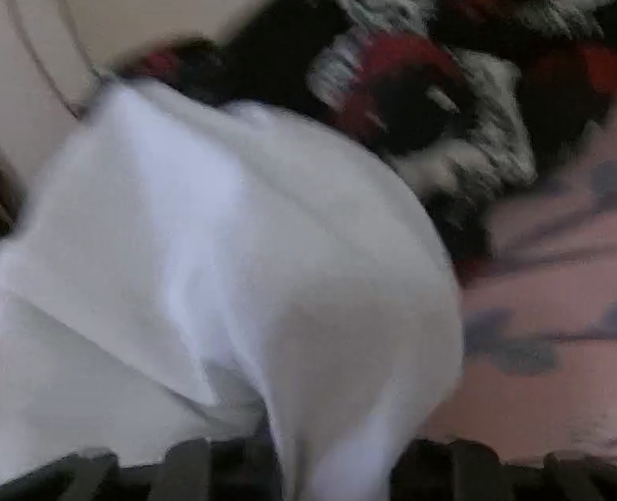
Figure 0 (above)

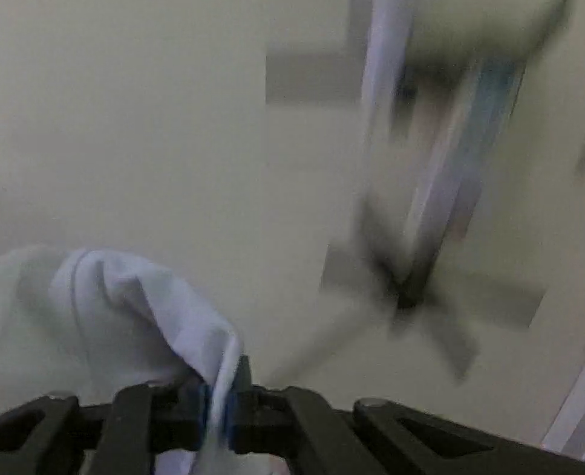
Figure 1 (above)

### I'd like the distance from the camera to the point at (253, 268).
42.9 centimetres.

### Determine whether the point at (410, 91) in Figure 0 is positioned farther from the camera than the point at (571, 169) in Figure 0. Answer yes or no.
No.

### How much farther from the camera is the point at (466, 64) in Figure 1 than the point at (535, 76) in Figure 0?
11.4 centimetres.

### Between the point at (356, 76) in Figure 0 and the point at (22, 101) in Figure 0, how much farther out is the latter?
39.7 centimetres.

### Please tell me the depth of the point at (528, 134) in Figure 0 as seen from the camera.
22.3 centimetres.

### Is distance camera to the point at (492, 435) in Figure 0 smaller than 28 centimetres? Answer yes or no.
Yes.

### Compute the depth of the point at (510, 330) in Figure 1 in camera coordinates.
42.0 centimetres.

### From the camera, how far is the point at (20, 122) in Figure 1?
41.6 centimetres.

